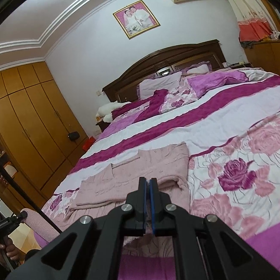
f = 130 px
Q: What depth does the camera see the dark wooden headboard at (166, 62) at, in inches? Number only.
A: 66.7
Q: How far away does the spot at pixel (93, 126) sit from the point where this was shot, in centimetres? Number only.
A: 252.4
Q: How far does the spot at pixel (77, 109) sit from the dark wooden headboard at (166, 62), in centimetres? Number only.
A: 186.4
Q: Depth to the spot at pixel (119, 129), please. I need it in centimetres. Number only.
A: 113.6
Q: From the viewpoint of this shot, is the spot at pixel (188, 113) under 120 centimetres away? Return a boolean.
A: true
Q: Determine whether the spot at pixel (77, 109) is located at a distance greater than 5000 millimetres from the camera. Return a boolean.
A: false
